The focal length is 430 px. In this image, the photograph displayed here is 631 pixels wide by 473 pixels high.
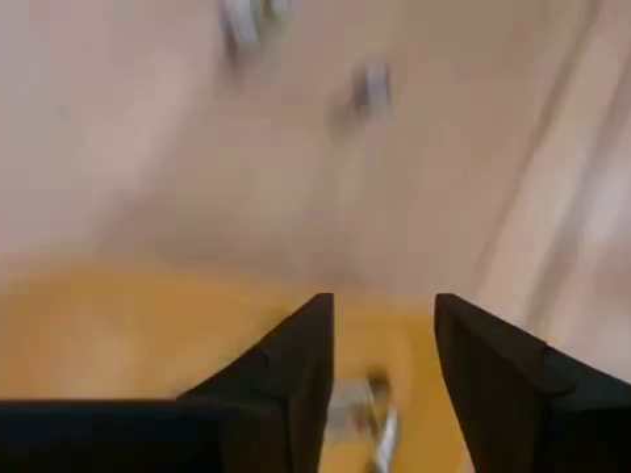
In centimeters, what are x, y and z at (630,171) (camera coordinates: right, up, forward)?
(22.8, 4.7, 29.0)

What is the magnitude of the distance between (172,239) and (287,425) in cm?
16.1

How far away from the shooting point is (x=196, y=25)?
211 millimetres

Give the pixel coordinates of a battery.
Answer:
[364,402]

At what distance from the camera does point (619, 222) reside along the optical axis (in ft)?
0.94

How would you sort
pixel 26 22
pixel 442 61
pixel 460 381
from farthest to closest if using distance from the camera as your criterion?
pixel 442 61 → pixel 26 22 → pixel 460 381

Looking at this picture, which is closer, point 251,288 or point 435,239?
point 251,288

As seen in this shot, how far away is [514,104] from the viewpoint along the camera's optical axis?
0.859 ft

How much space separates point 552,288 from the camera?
0.27 metres

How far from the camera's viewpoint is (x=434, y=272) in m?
0.25

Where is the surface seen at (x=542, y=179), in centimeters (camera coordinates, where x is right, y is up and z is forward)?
(14.9, 3.8, 26.8)

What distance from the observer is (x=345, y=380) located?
0.23 m

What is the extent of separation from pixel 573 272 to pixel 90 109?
299mm

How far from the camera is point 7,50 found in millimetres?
191

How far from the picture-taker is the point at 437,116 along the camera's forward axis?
0.25 meters

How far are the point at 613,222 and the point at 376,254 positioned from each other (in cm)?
18.5

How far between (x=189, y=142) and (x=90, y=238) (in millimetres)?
63

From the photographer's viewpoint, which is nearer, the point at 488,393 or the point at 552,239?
the point at 488,393
